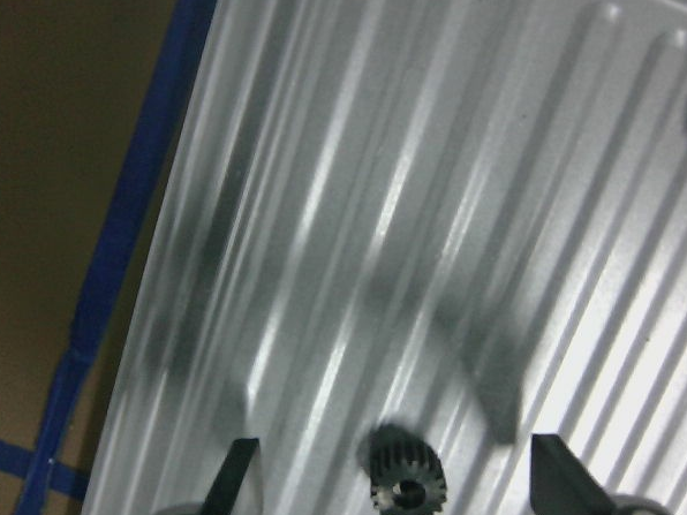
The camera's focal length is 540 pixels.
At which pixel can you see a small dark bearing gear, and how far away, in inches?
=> <408, 477>, 5.8 in
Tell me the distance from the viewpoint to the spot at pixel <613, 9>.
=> 5.3 in
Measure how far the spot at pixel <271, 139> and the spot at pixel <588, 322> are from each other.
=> 4.0 in
